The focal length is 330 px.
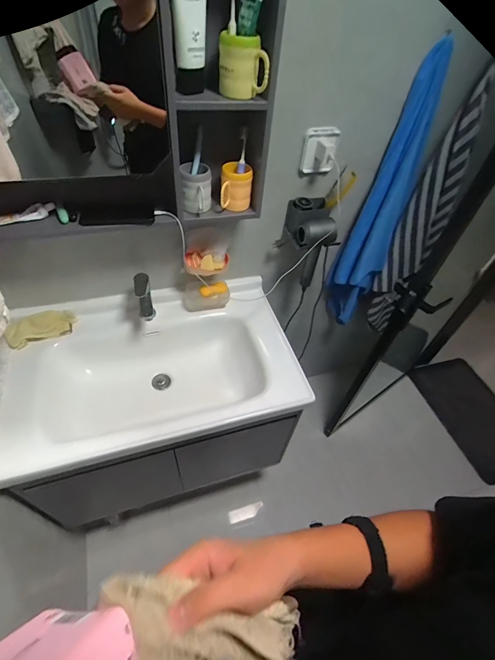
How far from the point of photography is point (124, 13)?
1132 mm

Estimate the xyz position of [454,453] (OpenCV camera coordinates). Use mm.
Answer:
(1070, 639, 1686)

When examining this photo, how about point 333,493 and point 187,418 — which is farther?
point 333,493

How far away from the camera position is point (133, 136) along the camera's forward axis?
4.320ft

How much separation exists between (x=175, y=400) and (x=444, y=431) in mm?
1491

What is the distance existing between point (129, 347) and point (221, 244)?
0.449m

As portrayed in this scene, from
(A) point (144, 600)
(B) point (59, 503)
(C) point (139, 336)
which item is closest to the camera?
(A) point (144, 600)

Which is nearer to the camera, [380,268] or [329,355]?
[380,268]

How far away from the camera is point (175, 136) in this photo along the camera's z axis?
665mm

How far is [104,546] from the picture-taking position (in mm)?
1278

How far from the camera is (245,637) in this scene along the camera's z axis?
25.3 centimetres

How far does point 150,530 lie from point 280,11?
1660 millimetres

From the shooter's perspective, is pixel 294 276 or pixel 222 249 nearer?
pixel 222 249

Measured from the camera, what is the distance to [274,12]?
0.568 metres

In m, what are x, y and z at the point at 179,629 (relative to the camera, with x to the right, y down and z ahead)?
(-0.049, 0.216, 0.236)

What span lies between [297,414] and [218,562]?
2.496 feet

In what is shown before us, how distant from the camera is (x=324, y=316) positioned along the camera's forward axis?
1.425 meters

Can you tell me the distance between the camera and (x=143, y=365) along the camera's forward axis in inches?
42.69

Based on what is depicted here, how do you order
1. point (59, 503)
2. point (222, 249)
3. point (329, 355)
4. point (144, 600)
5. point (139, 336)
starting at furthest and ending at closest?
point (329, 355) → point (59, 503) → point (139, 336) → point (222, 249) → point (144, 600)

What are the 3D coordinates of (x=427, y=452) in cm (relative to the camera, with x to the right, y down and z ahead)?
(94.5, 64.5, 172.0)

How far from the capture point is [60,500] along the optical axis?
123.8cm

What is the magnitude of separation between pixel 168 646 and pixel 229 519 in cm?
137.9
